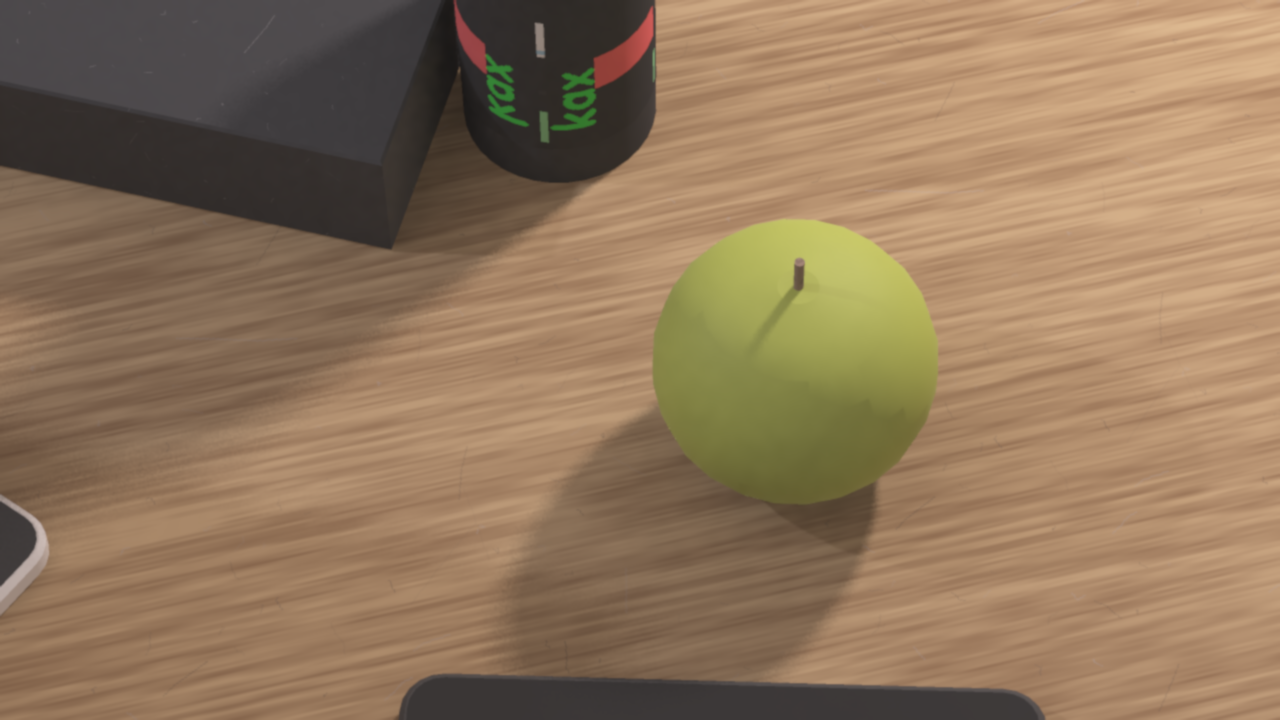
what depth is the spot at pixel 722,342 at
In cm, please.
88.9 centimetres
Looking at this photo, what's the depth of the spot at pixel 73,25 in cm?
97.1 centimetres
How far is the spot at pixel 776,259 from me, looking through this camera in cm?
89.6 centimetres
the camera and the spot at pixel 998,57 more than 56 centimetres apart? Return a boolean.
true
how far the spot at pixel 998,57 from the spot at pixel 705,590
In cm, please.
18.5 centimetres
Is the spot at pixel 502,50 out past 40 centimetres from the camera? Return a boolean.
true
